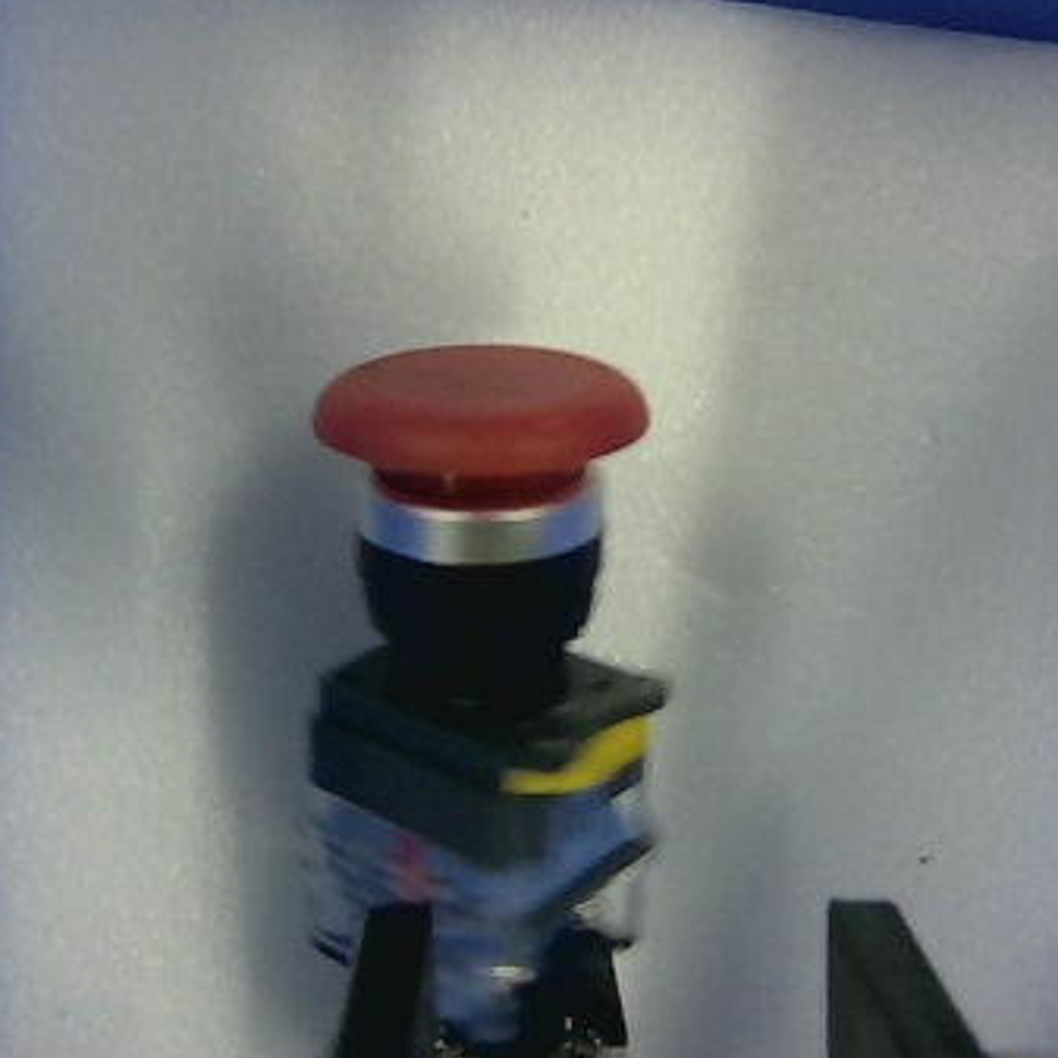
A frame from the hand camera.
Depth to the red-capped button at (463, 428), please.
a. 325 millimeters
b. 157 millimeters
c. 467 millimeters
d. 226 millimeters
b
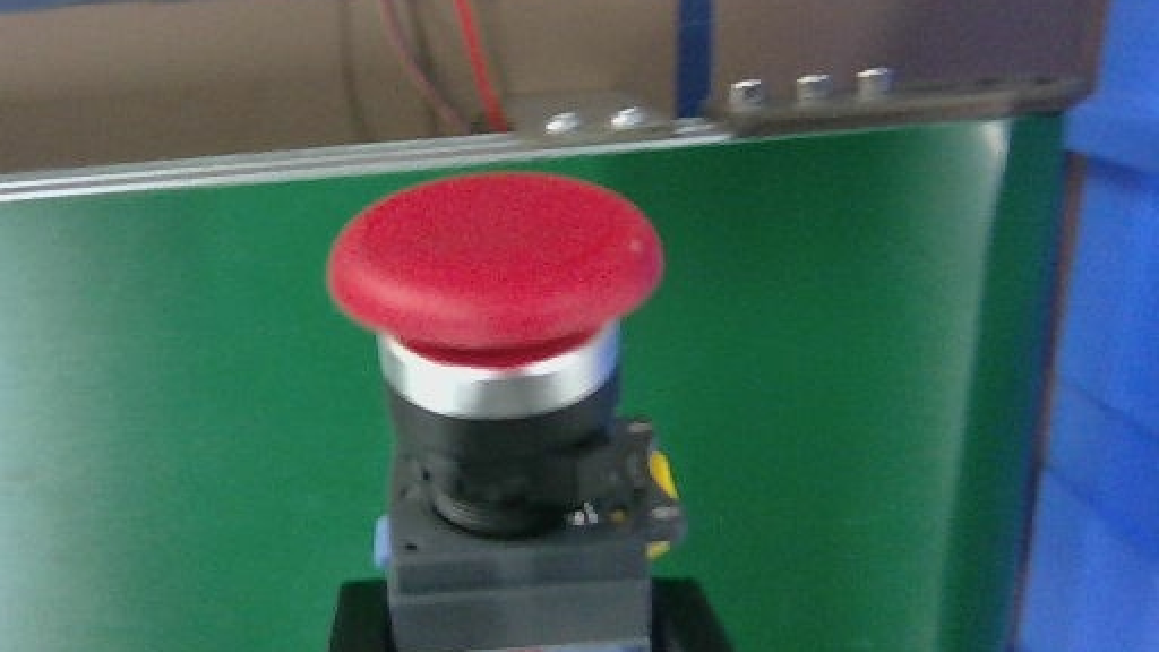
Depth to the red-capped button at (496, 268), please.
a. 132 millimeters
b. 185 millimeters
a
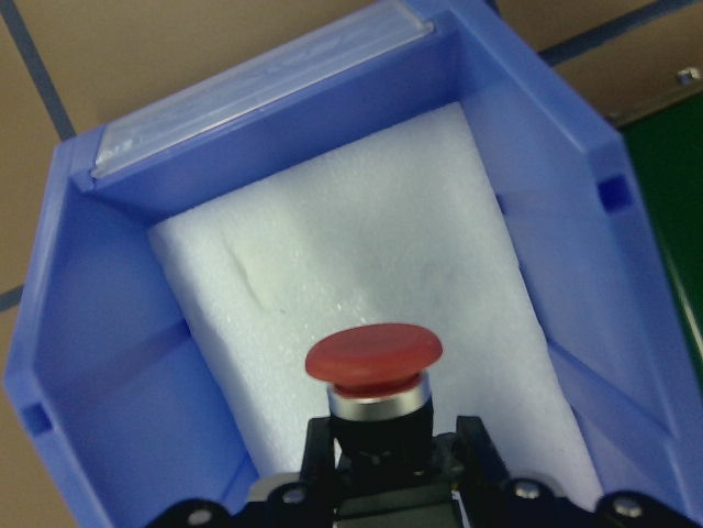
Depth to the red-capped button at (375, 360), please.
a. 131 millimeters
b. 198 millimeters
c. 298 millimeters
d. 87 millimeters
a
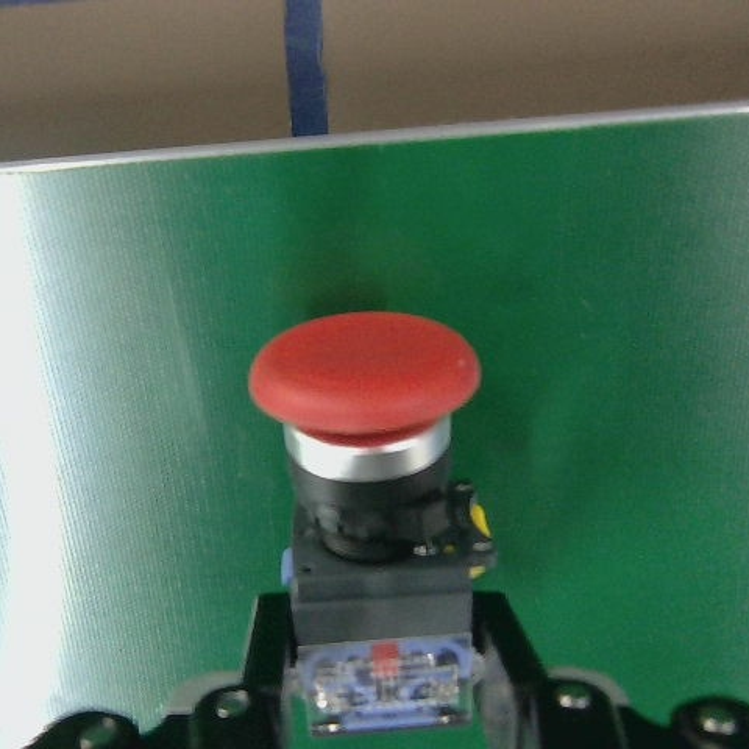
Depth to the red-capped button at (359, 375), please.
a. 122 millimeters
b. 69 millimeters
a
